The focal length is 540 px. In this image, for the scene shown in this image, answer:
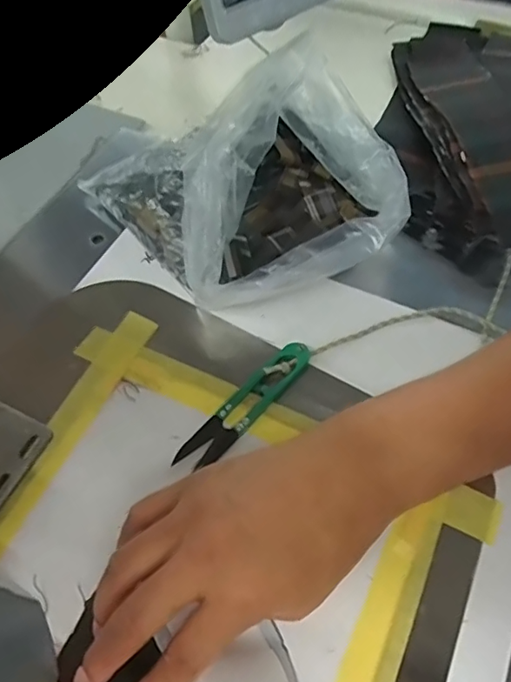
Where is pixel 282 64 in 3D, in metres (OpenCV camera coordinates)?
(0.019, -0.189, 0.369)

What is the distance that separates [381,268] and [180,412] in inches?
7.70

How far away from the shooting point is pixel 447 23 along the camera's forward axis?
1.899ft

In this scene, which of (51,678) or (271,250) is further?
(271,250)

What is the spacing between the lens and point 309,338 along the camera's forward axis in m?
0.353

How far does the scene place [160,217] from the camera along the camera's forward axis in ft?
1.252

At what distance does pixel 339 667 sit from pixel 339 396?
0.471ft

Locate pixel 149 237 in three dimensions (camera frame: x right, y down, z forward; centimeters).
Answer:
(-7.7, -7.4, 38.9)

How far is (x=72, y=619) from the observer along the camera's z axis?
0.272 m

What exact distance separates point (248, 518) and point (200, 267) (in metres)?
0.168

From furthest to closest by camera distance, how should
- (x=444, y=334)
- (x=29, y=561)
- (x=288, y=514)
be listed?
(x=444, y=334), (x=29, y=561), (x=288, y=514)

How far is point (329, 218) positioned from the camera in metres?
0.391

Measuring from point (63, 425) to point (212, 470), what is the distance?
0.115 m

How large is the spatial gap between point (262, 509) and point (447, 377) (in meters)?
0.107

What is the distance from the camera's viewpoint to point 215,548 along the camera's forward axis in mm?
231

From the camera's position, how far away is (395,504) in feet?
0.819

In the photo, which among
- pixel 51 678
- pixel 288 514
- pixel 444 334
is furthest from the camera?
pixel 444 334

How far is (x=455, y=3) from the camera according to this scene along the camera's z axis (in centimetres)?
56.8

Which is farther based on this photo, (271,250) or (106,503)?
(271,250)

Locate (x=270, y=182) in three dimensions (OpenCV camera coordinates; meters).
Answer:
(0.012, -0.123, 0.417)

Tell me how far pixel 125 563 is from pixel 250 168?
0.244m

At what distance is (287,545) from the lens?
0.778ft
